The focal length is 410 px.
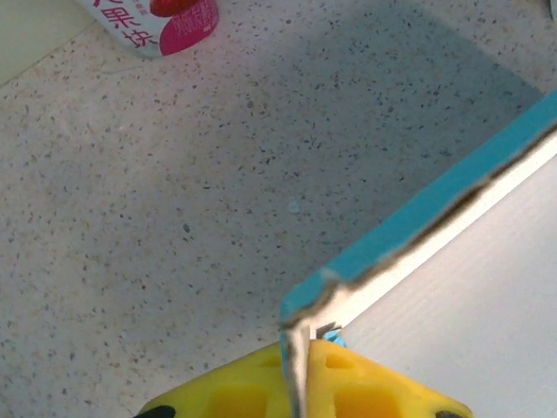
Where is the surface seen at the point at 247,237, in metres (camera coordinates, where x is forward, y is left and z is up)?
(0.238, 0.017, -0.016)

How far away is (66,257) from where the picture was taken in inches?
9.85

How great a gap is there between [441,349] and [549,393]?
2.11 inches

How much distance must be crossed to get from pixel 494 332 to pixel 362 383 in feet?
0.54

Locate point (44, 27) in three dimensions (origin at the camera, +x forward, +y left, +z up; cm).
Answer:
(26.6, 14.7, 11.4)

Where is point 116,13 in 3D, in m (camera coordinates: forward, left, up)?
(0.224, 0.086, 0.104)

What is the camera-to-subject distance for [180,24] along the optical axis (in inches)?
9.71

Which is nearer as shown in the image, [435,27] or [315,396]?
[315,396]

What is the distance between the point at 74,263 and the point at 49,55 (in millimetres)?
145

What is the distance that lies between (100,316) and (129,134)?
0.11 meters

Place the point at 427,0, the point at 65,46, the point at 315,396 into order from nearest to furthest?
1. the point at 315,396
2. the point at 427,0
3. the point at 65,46

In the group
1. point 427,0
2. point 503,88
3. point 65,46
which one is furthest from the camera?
point 65,46

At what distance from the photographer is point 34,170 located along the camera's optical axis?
26.7 centimetres

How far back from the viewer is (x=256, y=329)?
0.740 feet

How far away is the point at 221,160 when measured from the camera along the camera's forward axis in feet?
0.83

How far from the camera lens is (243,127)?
25.5 cm

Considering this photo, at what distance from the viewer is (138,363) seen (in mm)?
230

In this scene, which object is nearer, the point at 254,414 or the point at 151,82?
the point at 254,414

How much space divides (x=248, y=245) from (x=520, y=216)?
15.0cm

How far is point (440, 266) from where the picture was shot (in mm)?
214

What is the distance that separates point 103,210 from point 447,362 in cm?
21.1

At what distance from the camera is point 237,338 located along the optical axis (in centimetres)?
22.6

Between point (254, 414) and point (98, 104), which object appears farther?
point (98, 104)
